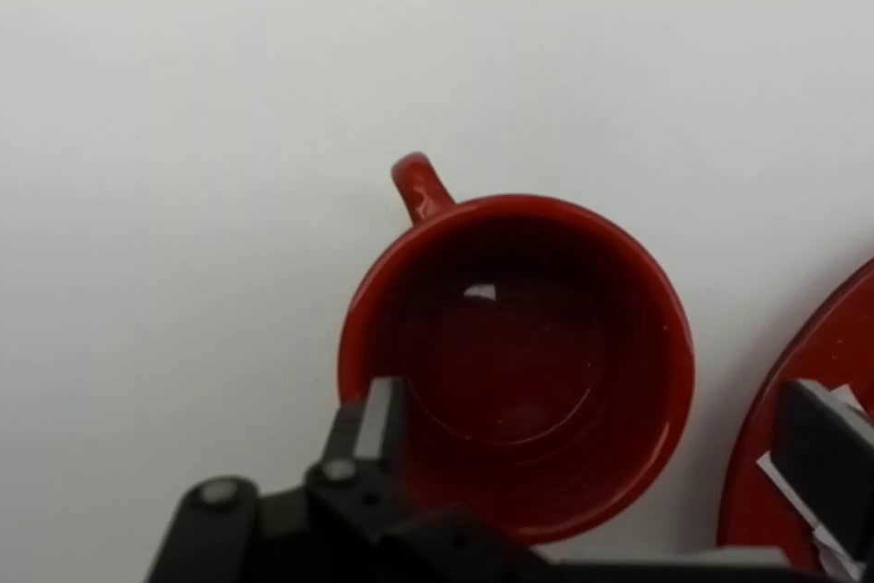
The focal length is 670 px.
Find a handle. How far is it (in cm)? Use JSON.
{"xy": [426, 198], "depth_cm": 19.0}
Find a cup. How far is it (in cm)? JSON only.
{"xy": [516, 313], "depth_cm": 25.0}
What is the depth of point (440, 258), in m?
0.22
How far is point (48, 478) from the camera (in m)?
0.26
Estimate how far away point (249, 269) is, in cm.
25.6
